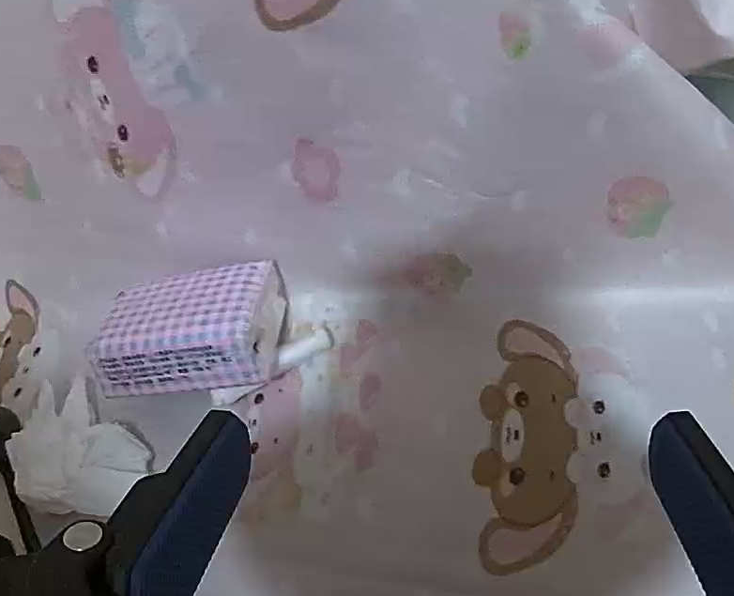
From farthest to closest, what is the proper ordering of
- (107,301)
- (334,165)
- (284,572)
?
(107,301)
(334,165)
(284,572)

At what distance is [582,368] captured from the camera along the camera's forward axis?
20.5 cm

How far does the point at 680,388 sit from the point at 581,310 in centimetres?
5.1

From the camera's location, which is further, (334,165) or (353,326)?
(353,326)

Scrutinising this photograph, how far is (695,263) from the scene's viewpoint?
0.647 feet

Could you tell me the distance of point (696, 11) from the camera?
0.620 feet

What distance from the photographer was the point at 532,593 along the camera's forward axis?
158mm

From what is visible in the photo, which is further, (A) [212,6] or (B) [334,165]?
(B) [334,165]

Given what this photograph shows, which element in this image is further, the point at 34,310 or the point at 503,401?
the point at 34,310

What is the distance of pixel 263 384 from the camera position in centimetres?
22.9

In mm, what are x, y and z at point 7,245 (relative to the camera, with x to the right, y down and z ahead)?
(-195, -24, 265)

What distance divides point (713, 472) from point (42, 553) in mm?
109

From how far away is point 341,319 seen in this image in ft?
0.79

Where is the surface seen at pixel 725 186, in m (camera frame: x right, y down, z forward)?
(0.119, -0.037, 0.163)

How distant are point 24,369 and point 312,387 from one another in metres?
0.16

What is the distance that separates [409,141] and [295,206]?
0.06 metres

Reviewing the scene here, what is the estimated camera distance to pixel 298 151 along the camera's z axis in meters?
0.20

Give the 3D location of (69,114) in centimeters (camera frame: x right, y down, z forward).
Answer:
(-12.1, -7.0, 20.1)

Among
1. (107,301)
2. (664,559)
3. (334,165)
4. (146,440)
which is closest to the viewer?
(664,559)

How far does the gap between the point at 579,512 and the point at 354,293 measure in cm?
12.6

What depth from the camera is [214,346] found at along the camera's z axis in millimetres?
201

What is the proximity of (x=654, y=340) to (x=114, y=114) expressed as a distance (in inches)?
8.91

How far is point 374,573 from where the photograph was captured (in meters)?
0.17
